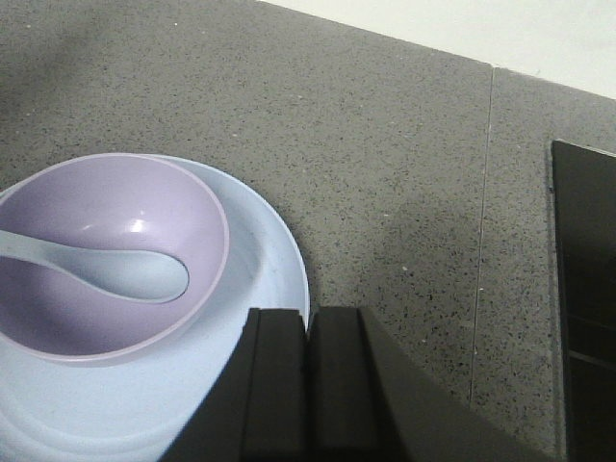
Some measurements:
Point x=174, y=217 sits 318 millimeters from the camera.
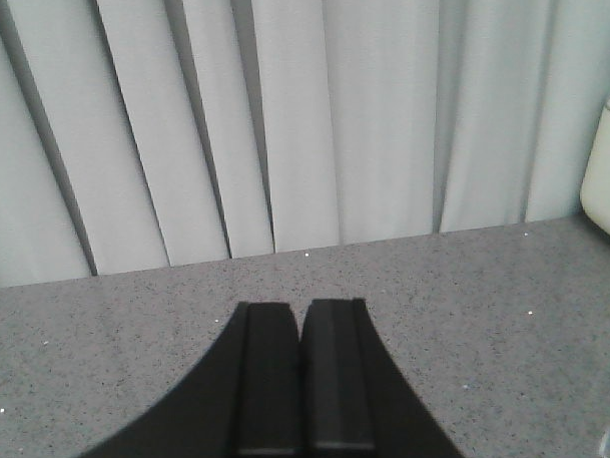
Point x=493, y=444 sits 420 millimeters from the camera.
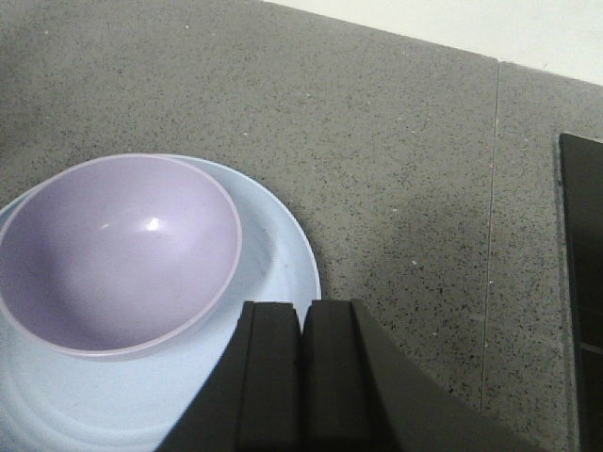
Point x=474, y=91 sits 483 millimeters from the camera.
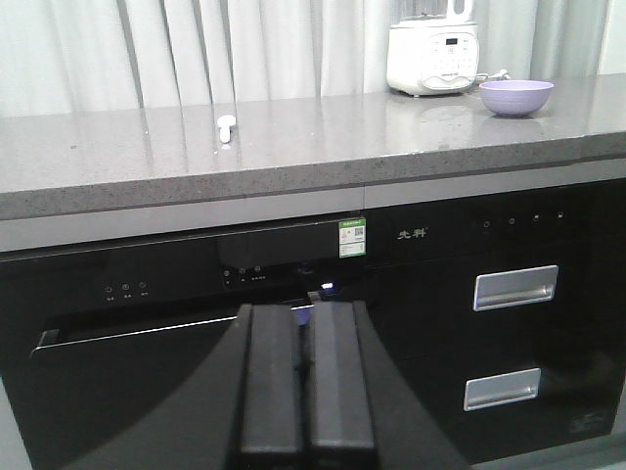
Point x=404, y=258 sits 832 millimeters from the camera.
